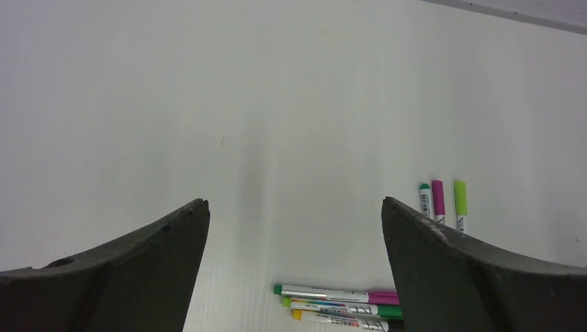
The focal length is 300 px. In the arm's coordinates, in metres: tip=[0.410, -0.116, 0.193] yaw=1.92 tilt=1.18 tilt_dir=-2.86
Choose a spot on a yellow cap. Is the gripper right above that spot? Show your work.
Yellow cap: pixel (296, 312)
Where the gripper would land: (268, 232)
Offset right in the image: about 0.029 m
Offset up in the image: about -0.080 m
Image right, in the arm's axes = (cos(yaw), sin(yaw)) = (cos(1.92), sin(1.92)) = (-0.342, 0.940)
Image up, in the arm's axes = (-sin(yaw), cos(yaw)) = (-0.940, -0.342)
Move = offset right * image right + offset up * image up = 0.029 * (-0.342, 0.940) + (-0.080) * (-0.940, -0.342) = (0.065, 0.055) m
Goal = tip + move = (0.410, -0.116) + (0.065, 0.055) = (0.475, -0.061) m
Length of the move = sqrt(0.065^2 + 0.055^2) = 0.085 m
Lined up (within 0.02 m)? 0.085 >= 0.02, so no
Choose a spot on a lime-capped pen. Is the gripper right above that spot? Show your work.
Lime-capped pen: pixel (459, 183)
Where the gripper would land: (268, 232)
Offset right in the image: about 0.232 m
Offset up in the image: about 0.058 m
Image right, in the arm's axes = (cos(yaw), sin(yaw)) = (cos(1.92), sin(1.92)) = (-0.342, 0.940)
Image up, in the arm's axes = (-sin(yaw), cos(yaw)) = (-0.940, -0.342)
Move = offset right * image right + offset up * image up = 0.232 * (-0.342, 0.940) + 0.058 * (-0.940, -0.342) = (-0.134, 0.198) m
Goal = tip + move = (0.410, -0.116) + (-0.134, 0.198) = (0.276, 0.082) m
Length of the move = sqrt((-0.134)^2 + 0.198^2) = 0.239 m
Lined up (within 0.02 m)? 0.239 >= 0.02, so no
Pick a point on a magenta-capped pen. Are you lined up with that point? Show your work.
Magenta-capped pen: pixel (437, 183)
Where the gripper would land: (268, 232)
Offset right in the image: about 0.201 m
Offset up in the image: about 0.057 m
Image right, in the arm's axes = (cos(yaw), sin(yaw)) = (cos(1.92), sin(1.92)) = (-0.342, 0.940)
Image up, in the arm's axes = (-sin(yaw), cos(yaw)) = (-0.940, -0.342)
Move = offset right * image right + offset up * image up = 0.201 * (-0.342, 0.940) + 0.057 * (-0.940, -0.342) = (-0.122, 0.169) m
Goal = tip + move = (0.410, -0.116) + (-0.122, 0.169) = (0.288, 0.053) m
Length of the move = sqrt((-0.122)^2 + 0.169^2) = 0.208 m
Lined up (within 0.02 m)? 0.208 >= 0.02, so no
